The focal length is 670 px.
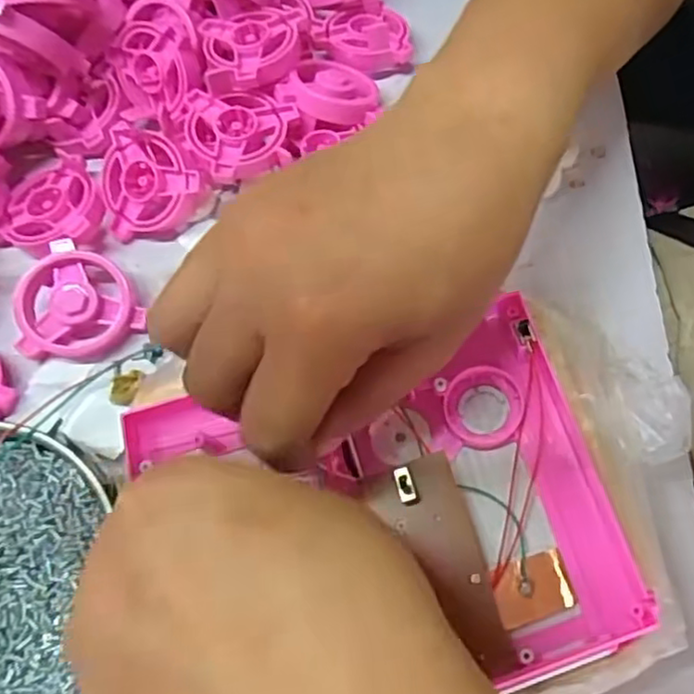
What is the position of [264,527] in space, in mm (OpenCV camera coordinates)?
(-18, 41, 162)

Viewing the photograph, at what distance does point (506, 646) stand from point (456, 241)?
137 millimetres

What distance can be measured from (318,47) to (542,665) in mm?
326

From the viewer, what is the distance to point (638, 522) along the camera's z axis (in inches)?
9.44

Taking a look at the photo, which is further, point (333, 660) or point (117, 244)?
point (117, 244)

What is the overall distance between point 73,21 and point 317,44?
12.6cm

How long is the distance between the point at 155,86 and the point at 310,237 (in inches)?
9.24

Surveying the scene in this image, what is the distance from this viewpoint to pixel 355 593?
0.146 meters

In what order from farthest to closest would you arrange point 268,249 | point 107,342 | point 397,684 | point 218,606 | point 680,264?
1. point 680,264
2. point 107,342
3. point 268,249
4. point 218,606
5. point 397,684

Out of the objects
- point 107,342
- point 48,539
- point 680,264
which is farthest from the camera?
point 680,264

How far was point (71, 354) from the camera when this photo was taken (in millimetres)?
328

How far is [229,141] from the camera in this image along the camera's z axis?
0.340 m

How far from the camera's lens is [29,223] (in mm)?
353

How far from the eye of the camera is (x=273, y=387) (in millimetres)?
187

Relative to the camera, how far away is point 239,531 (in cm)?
16.2

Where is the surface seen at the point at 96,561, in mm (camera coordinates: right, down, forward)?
(-60, 52, 180)

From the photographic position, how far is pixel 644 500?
9.64 inches

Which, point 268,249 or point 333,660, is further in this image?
point 268,249

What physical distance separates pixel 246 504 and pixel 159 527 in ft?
0.071

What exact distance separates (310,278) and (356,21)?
269mm

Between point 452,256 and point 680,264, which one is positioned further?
point 680,264

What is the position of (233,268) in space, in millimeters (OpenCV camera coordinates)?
(-30, -22, 191)

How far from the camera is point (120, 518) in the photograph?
18.3 centimetres
